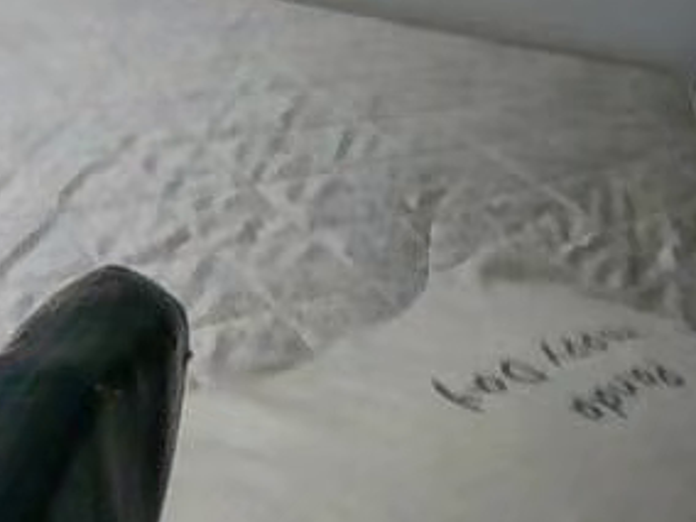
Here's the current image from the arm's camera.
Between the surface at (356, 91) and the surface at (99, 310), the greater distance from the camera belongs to the surface at (356, 91).
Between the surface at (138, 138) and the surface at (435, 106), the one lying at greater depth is the surface at (435, 106).
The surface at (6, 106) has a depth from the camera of 40.1 in.
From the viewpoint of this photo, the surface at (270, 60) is 48.2 in away.
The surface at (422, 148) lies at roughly 42.1 in from the camera.
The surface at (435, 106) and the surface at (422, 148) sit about 4.6 in from each other.
